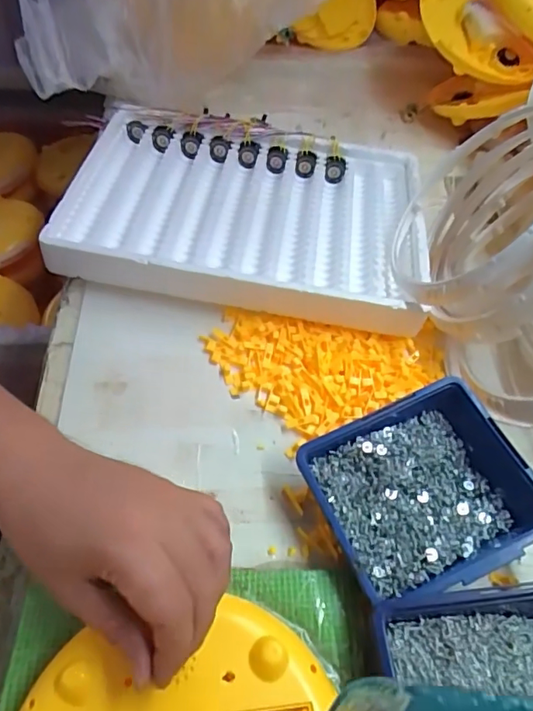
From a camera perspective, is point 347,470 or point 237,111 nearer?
point 347,470

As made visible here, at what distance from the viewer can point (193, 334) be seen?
45.4cm

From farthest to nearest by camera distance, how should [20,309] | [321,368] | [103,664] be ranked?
[20,309] → [321,368] → [103,664]

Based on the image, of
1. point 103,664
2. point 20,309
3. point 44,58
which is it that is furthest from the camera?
point 20,309

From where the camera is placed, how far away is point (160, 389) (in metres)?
0.422

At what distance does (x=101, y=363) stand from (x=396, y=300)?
0.254 m

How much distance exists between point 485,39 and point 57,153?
716mm

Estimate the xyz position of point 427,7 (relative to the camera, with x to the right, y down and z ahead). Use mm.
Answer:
(199, -434, 655)

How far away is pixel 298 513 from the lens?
382mm

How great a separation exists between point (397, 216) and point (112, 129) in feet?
1.075

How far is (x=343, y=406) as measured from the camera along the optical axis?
0.425 meters

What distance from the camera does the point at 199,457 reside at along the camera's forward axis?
403 millimetres

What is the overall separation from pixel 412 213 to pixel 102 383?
1.094ft

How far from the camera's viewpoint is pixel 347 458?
373 mm

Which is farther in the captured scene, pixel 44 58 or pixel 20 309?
pixel 20 309

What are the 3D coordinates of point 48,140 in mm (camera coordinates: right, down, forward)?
(-416, -409, 961)

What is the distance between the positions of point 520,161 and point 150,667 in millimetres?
496

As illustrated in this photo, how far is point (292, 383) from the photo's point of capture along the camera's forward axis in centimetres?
43.1

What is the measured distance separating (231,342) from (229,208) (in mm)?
156

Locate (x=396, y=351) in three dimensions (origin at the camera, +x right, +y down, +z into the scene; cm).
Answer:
(11.5, -0.4, 46.3)

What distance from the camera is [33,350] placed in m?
0.605

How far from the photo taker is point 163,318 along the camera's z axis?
1.500 ft

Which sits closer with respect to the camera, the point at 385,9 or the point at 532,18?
the point at 532,18
